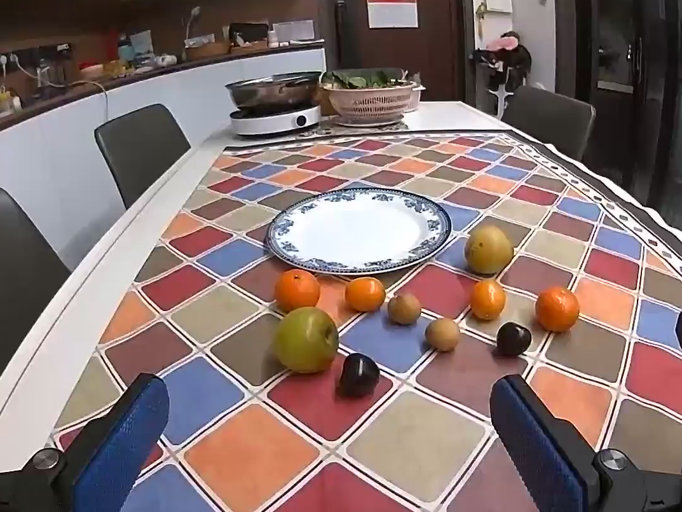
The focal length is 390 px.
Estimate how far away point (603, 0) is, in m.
1.690
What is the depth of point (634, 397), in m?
0.217
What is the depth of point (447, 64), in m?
2.323
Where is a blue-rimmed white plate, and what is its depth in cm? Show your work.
Pixel: (356, 231)
Opposite edges: (268, 231), (450, 231)
Size in pixels = 450 - 268 = 182 px
True size ≈ 21.5 cm
Depth = focal length · true size / size in pixels = 390 · 21.5 / 182 = 46.1 cm
